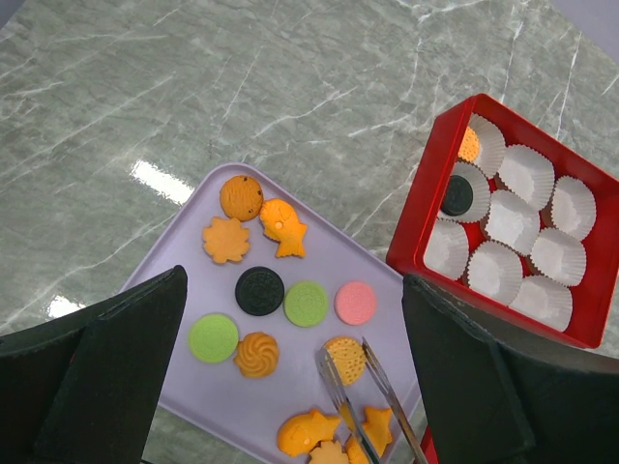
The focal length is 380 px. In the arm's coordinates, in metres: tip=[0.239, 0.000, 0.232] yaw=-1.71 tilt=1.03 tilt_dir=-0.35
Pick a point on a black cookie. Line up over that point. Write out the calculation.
Black cookie: at (258, 292)
Spot straight below the gripper: (226, 277)
Error right in the picture ~ 0.028 m
Error up in the picture ~ -0.013 m
Picture right, in the arm's axes = (cos(yaw), sin(yaw)) = (cos(-1.71), sin(-1.71)) = (-0.139, -0.990)
Picture up, in the arm's axes = (-sin(yaw), cos(yaw)) = (0.990, -0.139)
Move = error right * picture right + error up * picture up = 0.028 * (-0.139, -0.990) + (-0.013) * (0.990, -0.139) = (-0.017, -0.026) m
New position = tip + move = (0.239, 0.000) + (-0.017, -0.026) = (0.222, -0.026) m
Length of the move = sqrt((-0.017)**2 + (-0.026)**2) = 0.031 m
Lined up before the move (within 0.02 m)? 0.031 >= 0.02, so no
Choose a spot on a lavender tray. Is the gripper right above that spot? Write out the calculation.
Lavender tray: at (244, 411)
Spot straight below the gripper: (226, 277)
Error right in the picture ~ 0.020 m
Error up in the picture ~ -0.123 m
Picture right, in the arm's axes = (cos(yaw), sin(yaw)) = (cos(-1.71), sin(-1.71)) = (-0.139, -0.990)
Picture up, in the arm's axes = (-sin(yaw), cos(yaw)) = (0.990, -0.139)
Move = error right * picture right + error up * picture up = 0.020 * (-0.139, -0.990) + (-0.123) * (0.990, -0.139) = (-0.125, -0.003) m
New position = tip + move = (0.239, 0.000) + (-0.125, -0.003) = (0.114, -0.003) m
Length of the move = sqrt((-0.125)**2 + (-0.003)**2) = 0.125 m
Lined up (within 0.02 m)? 0.125 >= 0.02, so no
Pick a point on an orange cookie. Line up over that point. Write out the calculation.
Orange cookie: at (242, 198)
Spot straight below the gripper: (226, 277)
Error right in the picture ~ 0.011 m
Error up in the picture ~ 0.074 m
Picture right, in the arm's axes = (cos(yaw), sin(yaw)) = (cos(-1.71), sin(-1.71)) = (-0.139, -0.990)
Picture up, in the arm's axes = (-sin(yaw), cos(yaw)) = (0.990, -0.139)
Move = error right * picture right + error up * picture up = 0.011 * (-0.139, -0.990) + 0.074 * (0.990, -0.139) = (0.072, -0.021) m
New position = tip + move = (0.239, 0.000) + (0.072, -0.021) = (0.311, -0.021) m
Length of the move = sqrt(0.072**2 + (-0.021)**2) = 0.075 m
Lined up before the move (within 0.02 m)? 0.075 >= 0.02, so no
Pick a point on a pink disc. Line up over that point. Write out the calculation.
Pink disc: at (355, 299)
Spot straight below the gripper: (226, 277)
Error right in the picture ~ 0.129 m
Error up in the picture ~ -0.020 m
Picture right, in the arm's axes = (cos(yaw), sin(yaw)) = (cos(-1.71), sin(-1.71)) = (-0.139, -0.990)
Picture up, in the arm's axes = (-sin(yaw), cos(yaw)) = (0.990, -0.139)
Move = error right * picture right + error up * picture up = 0.129 * (-0.139, -0.990) + (-0.020) * (0.990, -0.139) = (-0.038, -0.125) m
New position = tip + move = (0.239, 0.000) + (-0.038, -0.125) = (0.201, -0.125) m
Length of the move = sqrt((-0.038)**2 + (-0.125)**2) = 0.131 m
Lined up before the move (within 0.02 m)? 0.131 >= 0.02, so no
